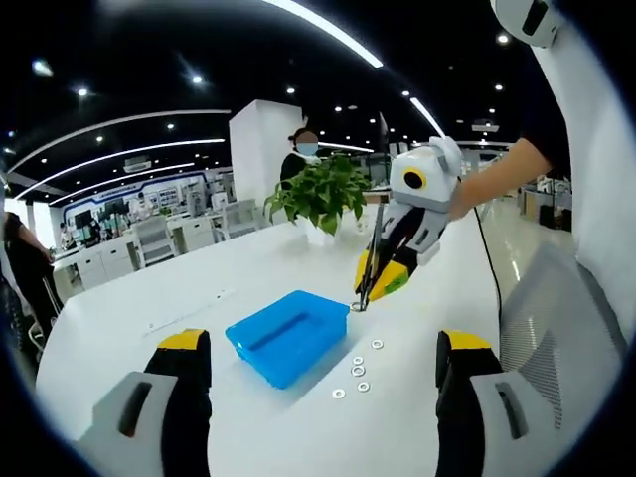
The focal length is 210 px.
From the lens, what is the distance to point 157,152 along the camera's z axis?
404.7 cm

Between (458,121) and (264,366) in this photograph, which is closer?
(264,366)

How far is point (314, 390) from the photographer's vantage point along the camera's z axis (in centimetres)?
22.0

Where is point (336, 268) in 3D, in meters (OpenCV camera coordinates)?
(0.041, 0.085, 0.596)

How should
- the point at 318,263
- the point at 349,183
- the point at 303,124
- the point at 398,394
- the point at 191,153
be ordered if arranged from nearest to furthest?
the point at 398,394, the point at 318,263, the point at 349,183, the point at 303,124, the point at 191,153

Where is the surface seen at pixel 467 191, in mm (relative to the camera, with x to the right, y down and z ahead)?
(202, -66, 234)

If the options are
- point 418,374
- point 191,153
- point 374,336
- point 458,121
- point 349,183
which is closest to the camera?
point 418,374

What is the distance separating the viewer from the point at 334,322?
29.0 centimetres

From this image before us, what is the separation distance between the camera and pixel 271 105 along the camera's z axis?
3.098 meters

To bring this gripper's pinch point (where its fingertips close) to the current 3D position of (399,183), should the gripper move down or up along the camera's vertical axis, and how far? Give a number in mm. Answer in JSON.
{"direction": "up", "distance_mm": 123}

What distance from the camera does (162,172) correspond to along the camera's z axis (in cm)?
462.9

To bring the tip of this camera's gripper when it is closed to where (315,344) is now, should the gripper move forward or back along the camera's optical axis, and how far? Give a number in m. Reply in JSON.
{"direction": "forward", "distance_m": 0.145}

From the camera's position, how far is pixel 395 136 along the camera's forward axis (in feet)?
16.705

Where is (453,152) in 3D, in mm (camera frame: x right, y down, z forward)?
(142, -94, 180)

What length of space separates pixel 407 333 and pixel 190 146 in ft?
20.208

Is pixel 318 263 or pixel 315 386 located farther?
pixel 318 263

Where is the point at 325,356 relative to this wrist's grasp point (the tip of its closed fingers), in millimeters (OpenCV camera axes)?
(2, 118, 166)

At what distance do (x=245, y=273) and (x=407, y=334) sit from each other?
49.5cm

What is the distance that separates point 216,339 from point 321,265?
37.6 centimetres

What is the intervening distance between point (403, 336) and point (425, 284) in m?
0.186

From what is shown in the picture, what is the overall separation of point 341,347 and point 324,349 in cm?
3.2

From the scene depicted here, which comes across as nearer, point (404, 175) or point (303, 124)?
point (404, 175)

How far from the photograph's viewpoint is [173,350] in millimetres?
68

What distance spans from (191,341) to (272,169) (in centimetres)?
351.1

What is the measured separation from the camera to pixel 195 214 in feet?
9.728

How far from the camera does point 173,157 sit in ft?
15.250

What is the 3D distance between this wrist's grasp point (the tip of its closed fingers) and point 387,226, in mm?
166
